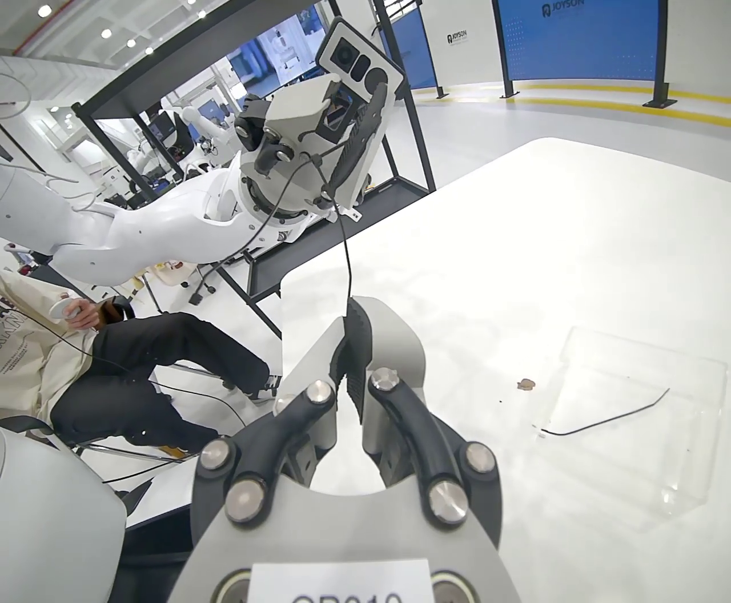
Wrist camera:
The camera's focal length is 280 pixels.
**From the camera's point of view, is point (254, 462) or point (525, 518) farther away?
[a] point (254, 462)
[b] point (525, 518)**
b

**What's the camera's distance to point (543, 219)?
[a] 0.184 m
[b] 0.712 m
[c] 1.402 m
[d] 0.362 m**
d

**distance camera point (653, 448)
[a] 0.302 m
[b] 0.174 m**
b

**Ranking point (528, 99) and point (515, 183) by distance from the camera, which comes out farther?
[a] point (515, 183)
[b] point (528, 99)**
b

**What's the camera depth reading for point (201, 47)?
[a] 0.571 m
[b] 1.007 m
[c] 0.324 m**
a

**What is the true 3D distance from point (525, 518) to point (254, 462)?
[a] 0.055 m
[b] 0.135 m
[c] 0.211 m
[d] 0.086 m**
c

**Give the 3D distance separating point (543, 219) and point (653, 448).
[a] 0.486 m
[b] 0.279 m
[c] 0.845 m**
b

